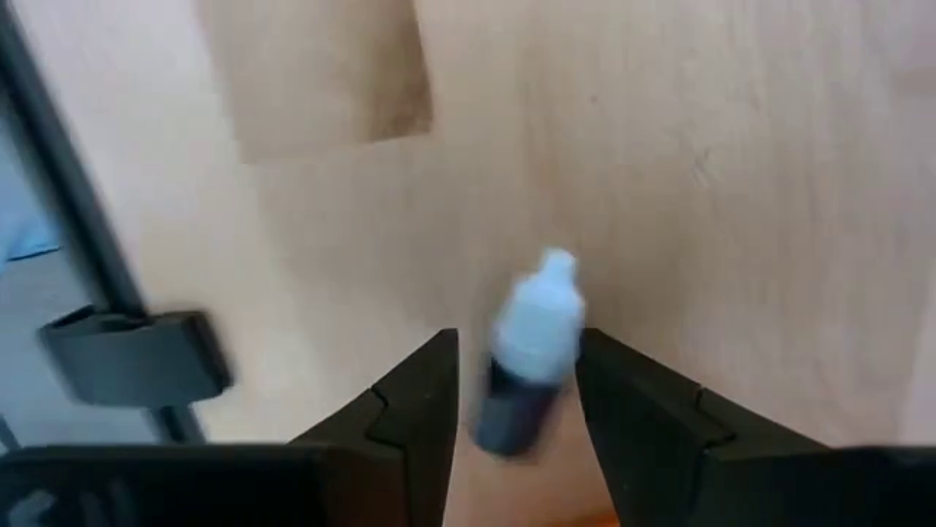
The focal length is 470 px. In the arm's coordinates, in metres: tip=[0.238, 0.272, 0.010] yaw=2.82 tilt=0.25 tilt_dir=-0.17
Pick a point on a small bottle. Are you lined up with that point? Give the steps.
Small bottle: at (528, 352)
Where the gripper would land: (515, 346)
Gap right in the picture ≈ 0.004 m
Gap up in the picture ≈ 0.001 m
Picture right, in the arm's axes = (cos(yaw), sin(yaw)) = (cos(2.82), sin(2.82)) = (-0.949, 0.316)
Picture up, in the arm's axes = (-sin(yaw), cos(yaw)) = (-0.316, -0.949)
Move = gap right × picture right + gap up × picture up = 0.004 × (-0.949, 0.316) + 0.001 × (-0.316, -0.949) = (-0.004, 0.000) m
Target = tip + move = (0.238, 0.272) + (-0.004, 0.000) = (0.234, 0.272) m
Distance to move = √((-0.004)² + 0.000²) = 0.004 m
Lined up (within 0.02 m)? 0.004 < 0.02, so yes
